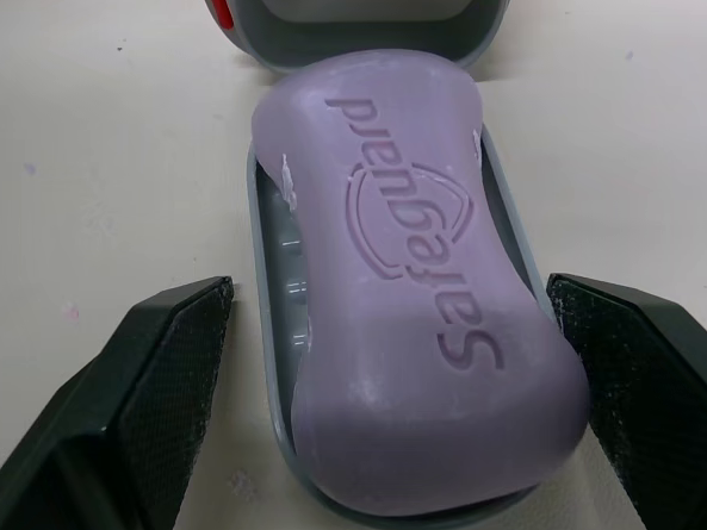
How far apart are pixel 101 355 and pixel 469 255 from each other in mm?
58

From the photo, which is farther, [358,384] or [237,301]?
[237,301]

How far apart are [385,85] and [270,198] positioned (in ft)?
0.120

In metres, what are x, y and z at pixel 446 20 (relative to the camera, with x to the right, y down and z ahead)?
(0.025, -0.065, 0.122)

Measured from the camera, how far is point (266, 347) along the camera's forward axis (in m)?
0.094

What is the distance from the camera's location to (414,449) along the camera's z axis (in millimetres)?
67

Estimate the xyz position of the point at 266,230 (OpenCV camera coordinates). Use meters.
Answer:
(-0.020, -0.008, 0.106)

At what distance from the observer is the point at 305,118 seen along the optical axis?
0.297 feet

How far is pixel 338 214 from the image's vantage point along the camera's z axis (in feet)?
0.267

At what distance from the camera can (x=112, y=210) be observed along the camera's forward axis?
4.90 inches

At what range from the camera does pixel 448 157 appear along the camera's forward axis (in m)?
0.088

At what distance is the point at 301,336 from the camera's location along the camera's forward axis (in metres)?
0.094

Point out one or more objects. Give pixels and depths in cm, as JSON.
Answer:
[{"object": "purple soap bar", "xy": [423, 281], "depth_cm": 7.5}, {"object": "grey tray", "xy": [272, 281], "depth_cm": 10.0}]

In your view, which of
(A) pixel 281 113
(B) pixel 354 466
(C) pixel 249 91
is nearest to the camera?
(B) pixel 354 466

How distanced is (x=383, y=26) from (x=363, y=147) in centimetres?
6.1

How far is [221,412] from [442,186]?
6.2cm

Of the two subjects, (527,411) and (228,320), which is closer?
(527,411)

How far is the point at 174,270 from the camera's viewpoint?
114mm
